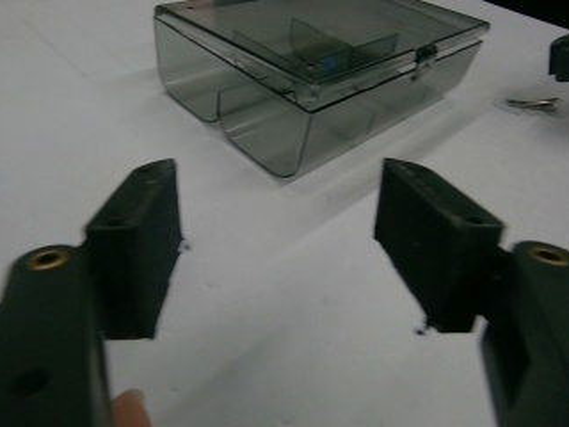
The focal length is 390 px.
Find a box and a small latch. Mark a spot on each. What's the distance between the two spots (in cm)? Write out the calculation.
Box: at (253, 56), depth ≈ 18.0 cm
Small latch: at (425, 57), depth ≈ 21.1 cm
Offset in the image plane ≈ 9.5 cm
Depth offset = 21.1 - 18.0 = 3.1 cm
Distance = √(offset in the image plane² + depth offset²) = √(9.5² + 3.1²) = 10.0 cm
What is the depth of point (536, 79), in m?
0.35
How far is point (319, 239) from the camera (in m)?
0.18
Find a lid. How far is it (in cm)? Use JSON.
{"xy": [320, 48], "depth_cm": 29.5}
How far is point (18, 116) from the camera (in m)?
0.21
